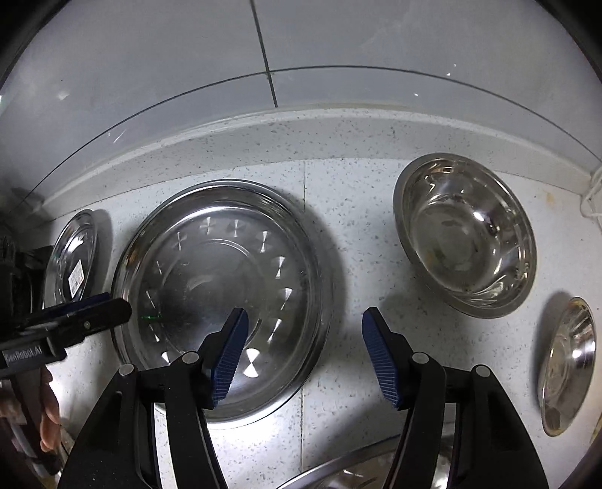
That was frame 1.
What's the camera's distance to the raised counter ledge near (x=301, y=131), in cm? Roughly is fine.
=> Around 18 cm
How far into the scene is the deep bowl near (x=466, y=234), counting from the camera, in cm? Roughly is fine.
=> Around 15 cm
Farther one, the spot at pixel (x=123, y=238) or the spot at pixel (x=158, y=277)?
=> The spot at pixel (x=123, y=238)
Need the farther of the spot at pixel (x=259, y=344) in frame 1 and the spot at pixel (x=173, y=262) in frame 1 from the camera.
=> The spot at pixel (x=173, y=262) in frame 1
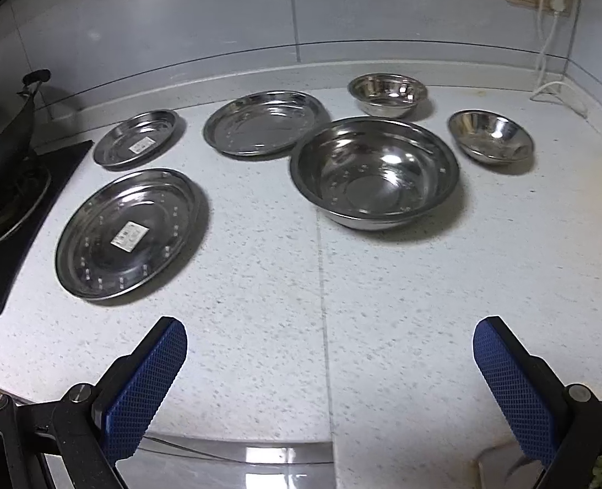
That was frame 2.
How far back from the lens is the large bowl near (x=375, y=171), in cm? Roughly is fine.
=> Around 39 cm
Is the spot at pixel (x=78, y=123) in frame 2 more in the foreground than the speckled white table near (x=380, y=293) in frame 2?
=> No
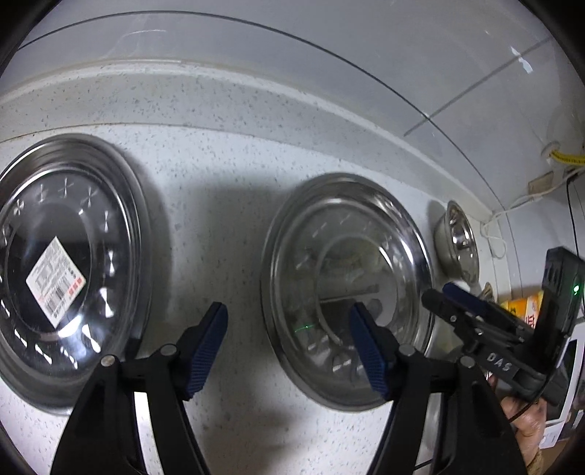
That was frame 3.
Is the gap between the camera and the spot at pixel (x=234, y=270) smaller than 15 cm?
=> Yes
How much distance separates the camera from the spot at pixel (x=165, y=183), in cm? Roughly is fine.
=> Around 10 cm
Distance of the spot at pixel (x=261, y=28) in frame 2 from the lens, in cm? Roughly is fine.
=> Around 48 cm
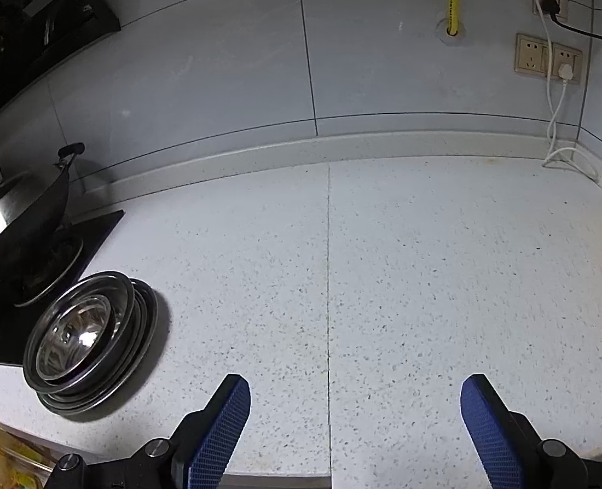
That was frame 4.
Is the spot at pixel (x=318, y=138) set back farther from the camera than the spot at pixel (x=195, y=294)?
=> Yes
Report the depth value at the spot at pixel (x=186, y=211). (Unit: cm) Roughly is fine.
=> Around 58 cm
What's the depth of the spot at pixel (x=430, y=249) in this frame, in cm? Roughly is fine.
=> Around 38 cm
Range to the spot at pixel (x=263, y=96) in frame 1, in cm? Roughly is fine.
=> Around 16 cm
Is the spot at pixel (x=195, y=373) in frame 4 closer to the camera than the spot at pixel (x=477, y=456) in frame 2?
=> No
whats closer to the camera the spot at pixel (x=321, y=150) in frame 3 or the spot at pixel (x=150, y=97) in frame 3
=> The spot at pixel (x=150, y=97) in frame 3
